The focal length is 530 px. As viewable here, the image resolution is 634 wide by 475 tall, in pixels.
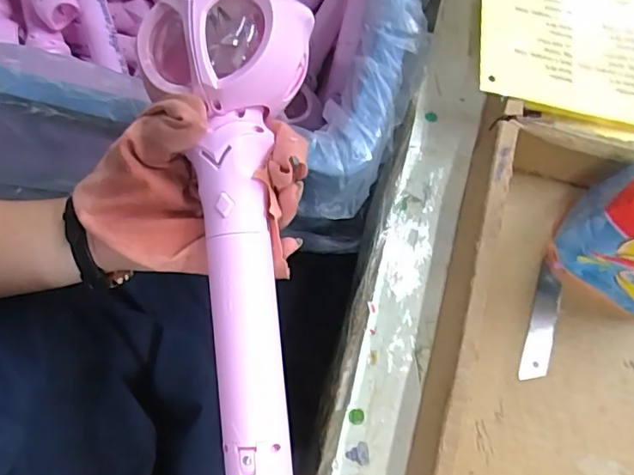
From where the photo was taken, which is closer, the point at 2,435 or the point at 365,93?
the point at 2,435

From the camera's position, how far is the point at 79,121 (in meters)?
0.40

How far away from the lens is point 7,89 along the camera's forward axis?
39.2cm

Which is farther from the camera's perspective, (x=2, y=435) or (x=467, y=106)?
(x=467, y=106)

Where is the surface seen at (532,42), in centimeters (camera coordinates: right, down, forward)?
(14.7, -13.7, 40.8)

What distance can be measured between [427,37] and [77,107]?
11.05 inches

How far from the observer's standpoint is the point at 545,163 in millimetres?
421

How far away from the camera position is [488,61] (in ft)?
1.28

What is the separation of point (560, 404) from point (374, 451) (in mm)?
129

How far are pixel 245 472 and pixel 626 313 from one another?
29.4 centimetres

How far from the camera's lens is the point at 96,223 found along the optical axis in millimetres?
301

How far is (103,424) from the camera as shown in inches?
15.12

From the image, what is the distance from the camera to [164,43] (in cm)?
28.2

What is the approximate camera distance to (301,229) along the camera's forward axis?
0.51 metres

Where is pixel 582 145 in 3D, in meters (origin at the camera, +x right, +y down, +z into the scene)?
(0.176, -0.062, 0.397)

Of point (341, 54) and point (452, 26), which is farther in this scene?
point (341, 54)

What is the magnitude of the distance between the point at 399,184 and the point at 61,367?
0.29 m

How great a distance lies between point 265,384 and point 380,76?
249 mm

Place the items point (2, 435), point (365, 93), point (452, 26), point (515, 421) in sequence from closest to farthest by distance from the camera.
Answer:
point (2, 435), point (515, 421), point (365, 93), point (452, 26)

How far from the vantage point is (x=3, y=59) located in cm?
39.7

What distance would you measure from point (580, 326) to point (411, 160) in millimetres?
167

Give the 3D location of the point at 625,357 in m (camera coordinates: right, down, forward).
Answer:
(0.207, 0.084, 0.402)

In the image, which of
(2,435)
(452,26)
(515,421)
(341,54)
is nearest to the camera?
(2,435)
